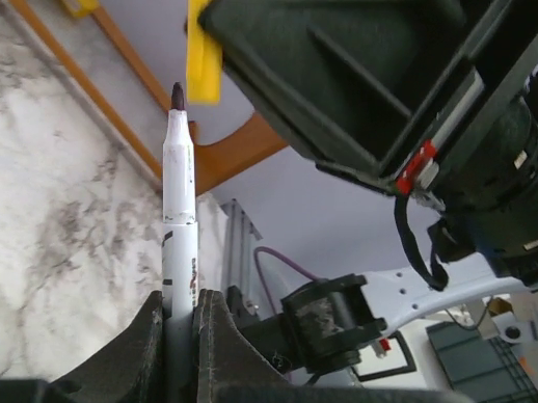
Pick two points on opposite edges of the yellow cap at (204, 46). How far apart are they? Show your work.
Actual size ≈ 1.0 cm
Edge pixels: (187, 46), (221, 47)
Size in pixels = √((221 − 187)² + (47 − 46)²) = 34 px
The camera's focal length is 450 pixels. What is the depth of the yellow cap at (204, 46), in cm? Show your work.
Distance from the camera = focal length × actual size / size in pixels = 450 × 1.0 / 34 = 13.2 cm
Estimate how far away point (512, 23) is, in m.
0.162
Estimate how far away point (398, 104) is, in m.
0.156
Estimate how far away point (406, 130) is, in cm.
15.8
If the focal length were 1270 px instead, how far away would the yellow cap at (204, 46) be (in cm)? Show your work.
Distance from the camera = focal length × actual size / size in pixels = 1270 × 1.0 / 34 = 37.4 cm
